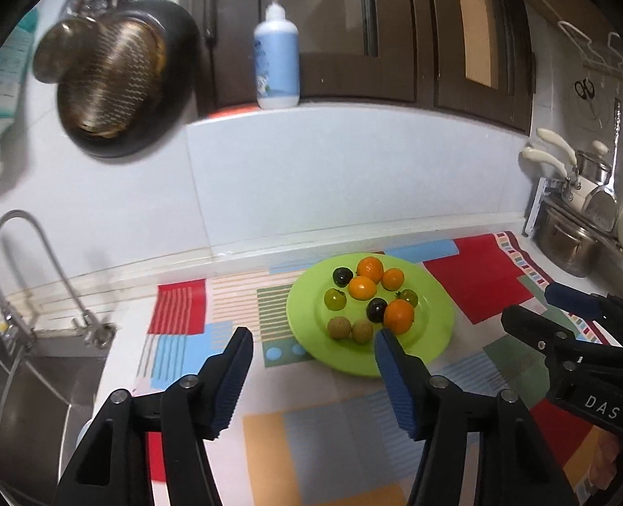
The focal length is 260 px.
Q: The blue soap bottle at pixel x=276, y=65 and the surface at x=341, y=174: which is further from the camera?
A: surface at x=341, y=174
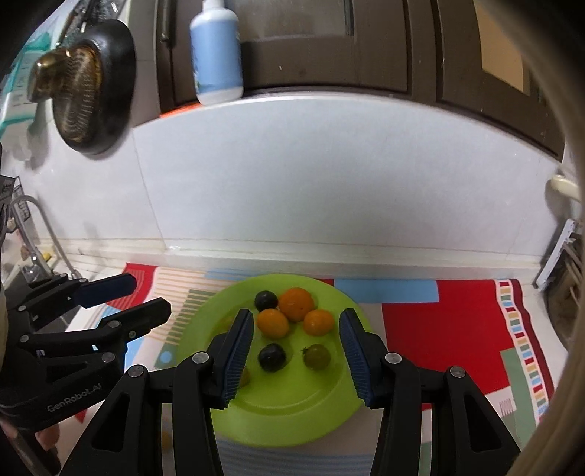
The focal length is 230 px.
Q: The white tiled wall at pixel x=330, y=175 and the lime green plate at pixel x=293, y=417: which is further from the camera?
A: white tiled wall
